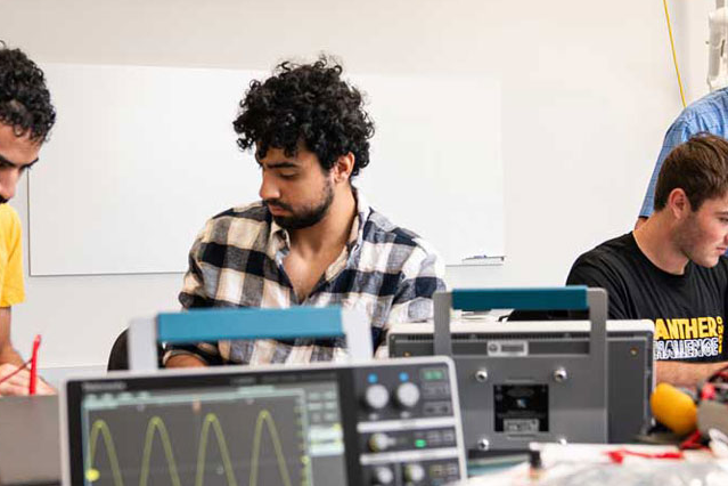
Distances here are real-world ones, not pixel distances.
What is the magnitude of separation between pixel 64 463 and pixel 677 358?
1596 mm

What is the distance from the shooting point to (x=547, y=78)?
4.84 metres

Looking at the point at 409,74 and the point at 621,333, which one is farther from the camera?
the point at 409,74

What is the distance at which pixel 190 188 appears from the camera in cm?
427

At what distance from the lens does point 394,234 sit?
198cm

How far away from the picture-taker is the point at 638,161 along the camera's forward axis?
16.4 feet

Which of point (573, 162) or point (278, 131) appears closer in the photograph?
point (278, 131)

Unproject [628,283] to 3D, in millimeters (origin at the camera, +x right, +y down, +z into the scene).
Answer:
(596, 91, 2202)

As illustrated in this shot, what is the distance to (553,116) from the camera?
483 cm

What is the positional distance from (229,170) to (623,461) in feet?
11.3

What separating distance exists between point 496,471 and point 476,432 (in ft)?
0.90

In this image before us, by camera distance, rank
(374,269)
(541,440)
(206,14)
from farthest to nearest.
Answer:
(206,14) → (374,269) → (541,440)

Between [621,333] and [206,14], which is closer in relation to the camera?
[621,333]

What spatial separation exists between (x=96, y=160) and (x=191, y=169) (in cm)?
39

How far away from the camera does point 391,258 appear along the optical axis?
1933 mm

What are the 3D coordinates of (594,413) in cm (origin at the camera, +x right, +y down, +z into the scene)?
(31, 23, 130)

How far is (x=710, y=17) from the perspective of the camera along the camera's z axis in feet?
14.6

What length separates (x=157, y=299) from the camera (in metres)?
4.28

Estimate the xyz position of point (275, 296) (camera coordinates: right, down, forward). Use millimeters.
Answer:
(-172, 103, 1931)

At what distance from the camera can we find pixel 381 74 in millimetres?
4551

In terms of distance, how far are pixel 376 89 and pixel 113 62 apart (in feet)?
3.77

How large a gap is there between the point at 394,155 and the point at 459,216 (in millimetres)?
420

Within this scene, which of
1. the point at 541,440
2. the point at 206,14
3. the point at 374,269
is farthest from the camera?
the point at 206,14
